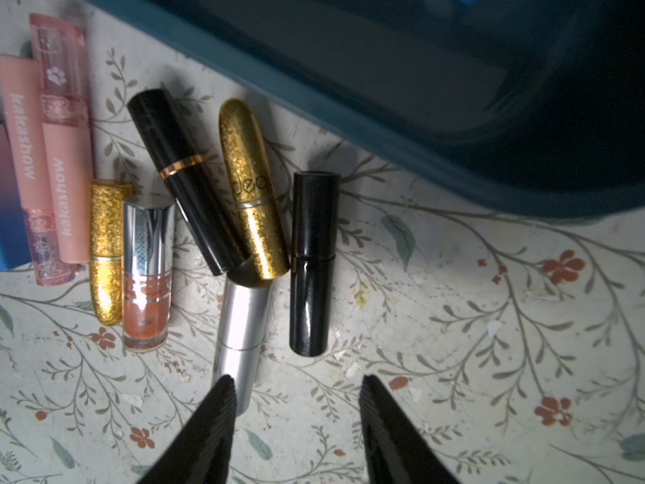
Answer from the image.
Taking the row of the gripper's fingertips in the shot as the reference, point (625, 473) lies below it.
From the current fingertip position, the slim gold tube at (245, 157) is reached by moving 2 centimetres left, 7 centimetres up and 5 centimetres forward.
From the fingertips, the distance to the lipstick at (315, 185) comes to 7 centimetres.
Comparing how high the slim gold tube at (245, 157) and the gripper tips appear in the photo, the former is higher.
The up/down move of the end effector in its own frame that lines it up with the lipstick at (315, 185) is 6 centimetres up.
